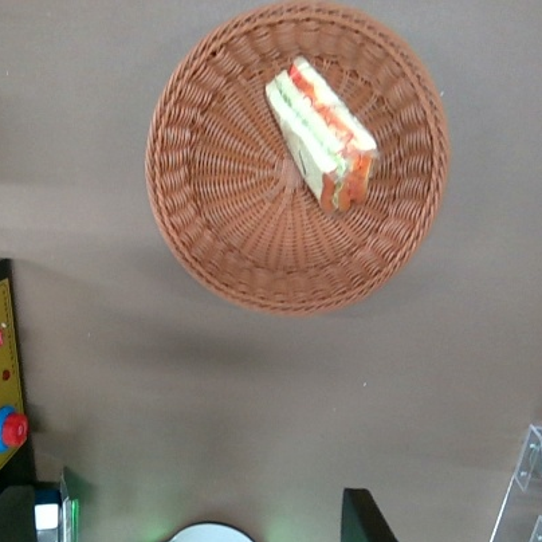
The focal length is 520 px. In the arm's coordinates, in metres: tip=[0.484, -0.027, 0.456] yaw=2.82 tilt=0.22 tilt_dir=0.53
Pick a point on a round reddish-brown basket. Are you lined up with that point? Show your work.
Round reddish-brown basket: pixel (242, 220)
Spot straight below the gripper: (275, 247)
Error right in the picture ≈ -0.037 m
Error up in the picture ≈ 0.029 m
Picture right, in the arm's axes = (cos(yaw), sin(yaw)) = (cos(2.82), sin(2.82)) = (-0.949, 0.316)
Picture up, in the arm's axes = (-sin(yaw), cos(yaw)) = (-0.316, -0.949)
Move = error right · picture right + error up · picture up = -0.037 · (-0.949, 0.316) + 0.029 · (-0.316, -0.949) = (0.026, -0.039) m
Target = tip + move = (0.484, -0.027) + (0.026, -0.039) = (0.510, -0.066) m
Length of the move = √(0.026² + (-0.039)²) = 0.047 m
Lined up (within 0.02 m)? 0.047 ≥ 0.02, so no
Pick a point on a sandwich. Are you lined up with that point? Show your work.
Sandwich: pixel (333, 150)
Spot straight below the gripper: (275, 247)
Error right in the picture ≈ 0.053 m
Error up in the picture ≈ 0.102 m
Picture right, in the arm's axes = (cos(yaw), sin(yaw)) = (cos(2.82), sin(2.82)) = (-0.949, 0.316)
Picture up, in the arm's axes = (-sin(yaw), cos(yaw)) = (-0.316, -0.949)
Move = error right · picture right + error up · picture up = 0.053 · (-0.949, 0.316) + 0.102 · (-0.316, -0.949) = (-0.083, -0.080) m
Target = tip + move = (0.484, -0.027) + (-0.083, -0.080) = (0.401, -0.107) m
Length of the move = √((-0.083)² + (-0.080)²) = 0.115 m
Lined up (within 0.02 m)? 0.115 ≥ 0.02, so no
